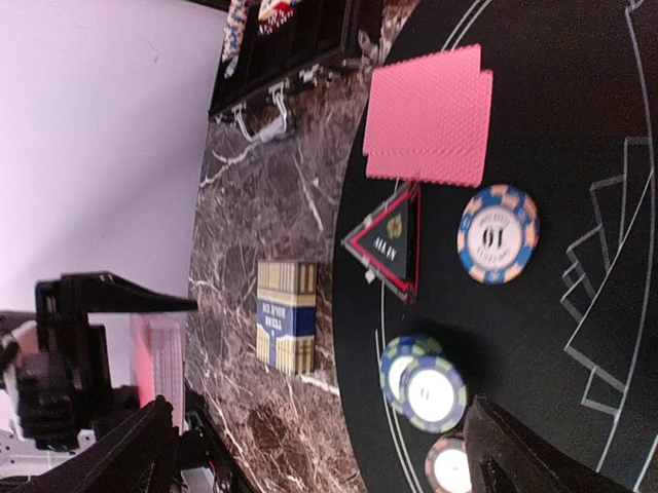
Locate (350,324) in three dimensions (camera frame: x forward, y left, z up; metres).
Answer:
(0.237, -0.021, -0.053)

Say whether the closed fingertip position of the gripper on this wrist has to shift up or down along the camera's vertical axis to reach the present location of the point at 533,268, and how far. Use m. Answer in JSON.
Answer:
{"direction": "up", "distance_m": 0.042}

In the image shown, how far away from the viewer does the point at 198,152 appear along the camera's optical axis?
599 millimetres

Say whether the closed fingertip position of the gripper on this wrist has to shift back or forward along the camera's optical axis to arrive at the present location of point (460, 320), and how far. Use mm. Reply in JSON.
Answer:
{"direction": "forward", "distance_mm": 74}

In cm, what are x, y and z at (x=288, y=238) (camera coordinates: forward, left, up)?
(31.4, 2.8, 0.8)

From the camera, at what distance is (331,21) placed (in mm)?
247

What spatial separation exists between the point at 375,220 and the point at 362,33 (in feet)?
0.441

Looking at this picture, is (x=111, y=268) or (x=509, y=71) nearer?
(x=509, y=71)

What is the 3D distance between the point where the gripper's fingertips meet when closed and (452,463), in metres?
0.105

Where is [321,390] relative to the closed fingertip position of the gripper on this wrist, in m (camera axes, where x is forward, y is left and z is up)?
(0.168, -0.001, -0.061)

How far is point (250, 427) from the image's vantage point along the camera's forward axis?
0.364 m

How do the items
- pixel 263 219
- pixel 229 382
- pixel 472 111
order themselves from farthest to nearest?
pixel 229 382 → pixel 263 219 → pixel 472 111

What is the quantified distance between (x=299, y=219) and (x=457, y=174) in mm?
156

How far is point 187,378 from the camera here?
1.925 ft

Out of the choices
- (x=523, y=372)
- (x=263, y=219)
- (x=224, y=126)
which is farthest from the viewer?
(x=224, y=126)

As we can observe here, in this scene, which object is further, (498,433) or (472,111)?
(472,111)

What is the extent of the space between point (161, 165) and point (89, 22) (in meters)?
0.311

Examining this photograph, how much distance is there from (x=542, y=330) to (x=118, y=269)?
609 mm

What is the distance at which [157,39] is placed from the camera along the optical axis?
0.516 m

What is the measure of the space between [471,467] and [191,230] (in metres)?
0.607

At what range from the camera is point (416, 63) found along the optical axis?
0.197m

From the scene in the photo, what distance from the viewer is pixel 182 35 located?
1.771ft

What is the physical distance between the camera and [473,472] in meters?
0.083

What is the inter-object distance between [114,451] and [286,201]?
0.275m

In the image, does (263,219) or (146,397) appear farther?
(263,219)

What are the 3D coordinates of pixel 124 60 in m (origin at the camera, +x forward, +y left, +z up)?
(0.493, 0.341, 0.328)

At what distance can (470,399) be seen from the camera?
15.7 centimetres
